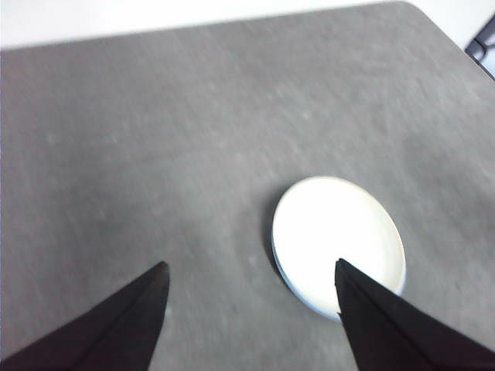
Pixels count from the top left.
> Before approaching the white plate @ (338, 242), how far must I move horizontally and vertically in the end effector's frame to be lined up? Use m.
Right by 0.127 meters; down by 0.194 meters
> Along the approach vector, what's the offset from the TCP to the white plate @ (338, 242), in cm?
36.1 centimeters
